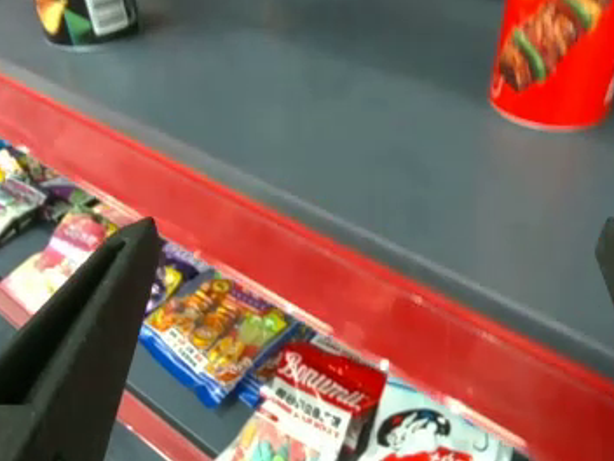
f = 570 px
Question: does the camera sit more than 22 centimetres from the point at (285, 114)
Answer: Yes.

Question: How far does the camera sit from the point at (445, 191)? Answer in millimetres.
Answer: 267 millimetres.

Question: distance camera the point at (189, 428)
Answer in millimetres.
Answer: 655 millimetres.

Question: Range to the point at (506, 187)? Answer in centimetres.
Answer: 26.9 centimetres.

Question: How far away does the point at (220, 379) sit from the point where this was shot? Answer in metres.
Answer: 0.656 metres.

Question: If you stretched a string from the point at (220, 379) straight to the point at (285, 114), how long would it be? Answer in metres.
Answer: 0.412 metres.

